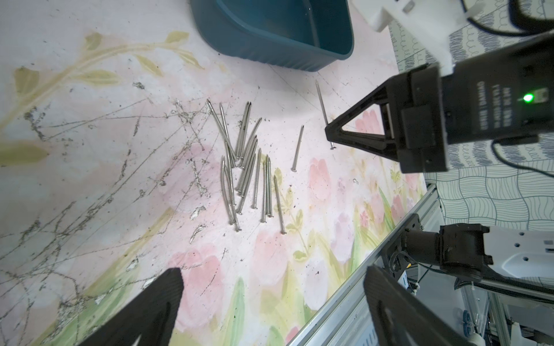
What's the distance between point (214, 66) and point (447, 265), in centimeters? Reply in plain English.

About 48.9 centimetres, straight-line.

What's the distance between point (284, 189) and point (361, 102), in centimeters? Reply in plain English.

About 14.5 centimetres, straight-line.

What's the distance between point (384, 249) and point (208, 272), in centimeters? Reply in plain English.

About 36.1 centimetres, straight-line.

Please identify which of point (208, 272) and point (214, 66) is nearest the camera. Reply in plain English.

The nearer one is point (208, 272).

Can you tell how far point (384, 249) is from the camera, in centimeters? Reply in plain English.

Roughly 40.0 centimetres from the viewpoint.

How far back from the lens is point (284, 189), in centimeters? Reply in plain English.

About 27.6 centimetres.

How far back from the lens is point (361, 102), in centimeters? Reply in plain English.

Point (361, 102) sits about 17.7 centimetres away.

depth from camera for point (447, 265)
Report lengths in centimeters. Reply in plain English.

Estimated at 35.0 centimetres.

